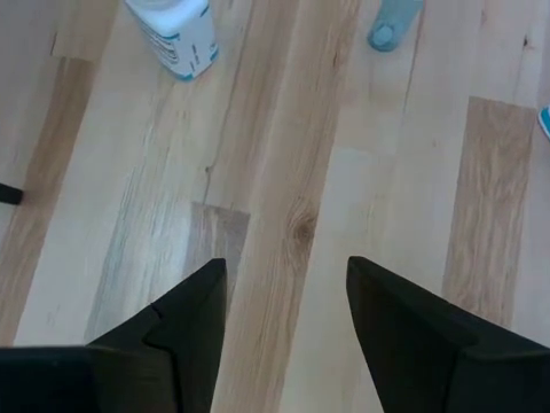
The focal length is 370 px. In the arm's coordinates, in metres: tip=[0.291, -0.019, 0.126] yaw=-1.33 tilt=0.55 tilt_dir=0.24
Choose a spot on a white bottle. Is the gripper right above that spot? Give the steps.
White bottle: pixel (175, 21)
Where the gripper would land: (269, 281)
Offset right in the image: about -0.052 m
Offset up in the image: about 0.140 m
Image right, in the arm's axes = (cos(yaw), sin(yaw)) = (cos(-1.33), sin(-1.33)) = (0.238, -0.971)
Image up, in the arm's axes = (-sin(yaw), cos(yaw)) = (0.971, 0.238)
Move = offset right * image right + offset up * image up = -0.052 * (0.238, -0.971) + 0.140 * (0.971, 0.238) = (0.124, 0.084) m
Target = tip + move = (0.291, -0.019) + (0.124, 0.084) = (0.415, 0.065) m
Distance to move = sqrt(0.124^2 + 0.084^2) = 0.150 m
Lined up (within 0.02 m)? 0.150 >= 0.02, so no
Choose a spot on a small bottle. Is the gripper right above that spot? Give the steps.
Small bottle: pixel (394, 17)
Where the gripper would land: (269, 281)
Offset right in the image: about 0.080 m
Offset up in the image: about 0.161 m
Image right, in the arm's axes = (cos(yaw), sin(yaw)) = (cos(-1.33), sin(-1.33)) = (0.238, -0.971)
Image up, in the arm's axes = (-sin(yaw), cos(yaw)) = (0.971, 0.238)
Move = offset right * image right + offset up * image up = 0.080 * (0.238, -0.971) + 0.161 * (0.971, 0.238) = (0.175, -0.039) m
Target = tip + move = (0.291, -0.019) + (0.175, -0.039) = (0.466, -0.058) m
Distance to move = sqrt(0.175^2 + (-0.039)^2) = 0.179 m
Lined up (within 0.02 m)? 0.179 >= 0.02, so no
